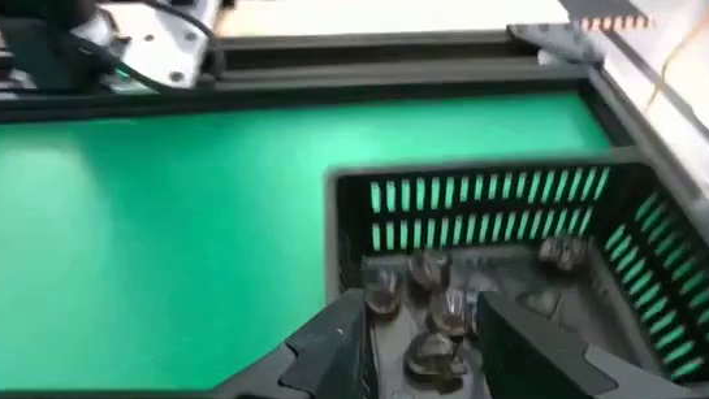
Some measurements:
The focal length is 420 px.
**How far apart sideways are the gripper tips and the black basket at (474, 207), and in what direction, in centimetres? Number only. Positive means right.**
3.7

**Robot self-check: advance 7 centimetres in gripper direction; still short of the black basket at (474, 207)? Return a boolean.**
true

